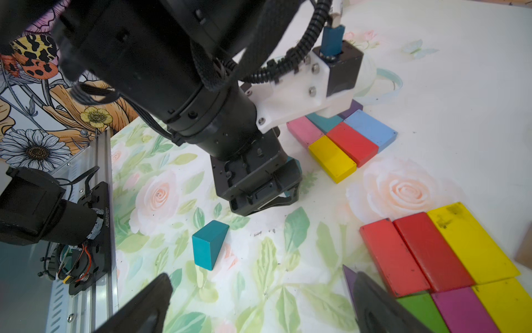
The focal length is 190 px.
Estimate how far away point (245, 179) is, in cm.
15.1
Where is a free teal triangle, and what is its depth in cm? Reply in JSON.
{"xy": [207, 238], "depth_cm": 23.2}
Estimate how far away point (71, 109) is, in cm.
46.2
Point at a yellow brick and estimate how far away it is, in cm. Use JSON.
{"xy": [339, 165], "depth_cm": 23.1}
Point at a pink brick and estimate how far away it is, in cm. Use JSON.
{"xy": [303, 130], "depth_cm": 27.3}
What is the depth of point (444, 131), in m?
0.221
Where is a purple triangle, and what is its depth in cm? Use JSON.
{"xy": [350, 274], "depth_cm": 17.8}
